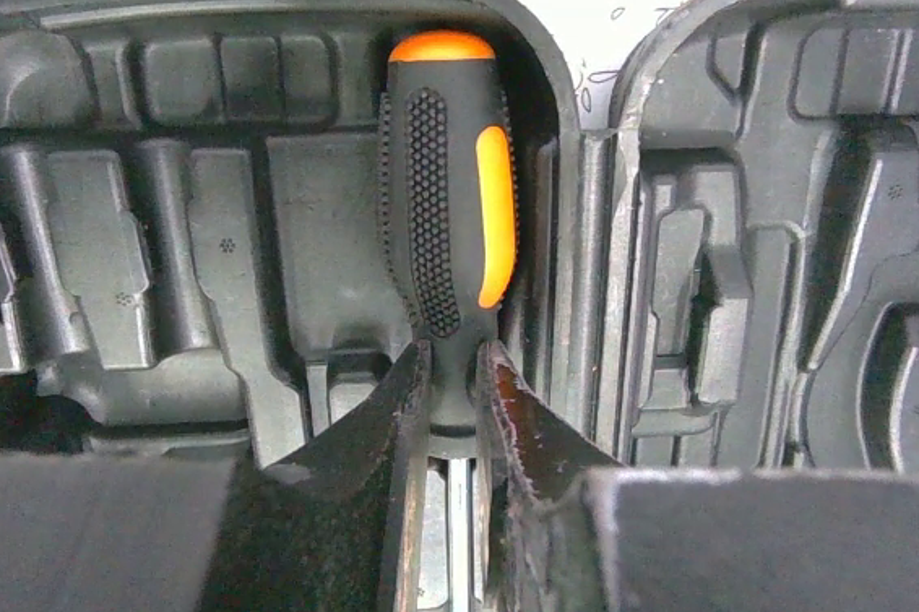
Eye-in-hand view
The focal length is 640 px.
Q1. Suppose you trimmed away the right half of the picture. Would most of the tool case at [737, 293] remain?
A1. no

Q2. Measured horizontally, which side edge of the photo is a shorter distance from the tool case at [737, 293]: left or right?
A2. right

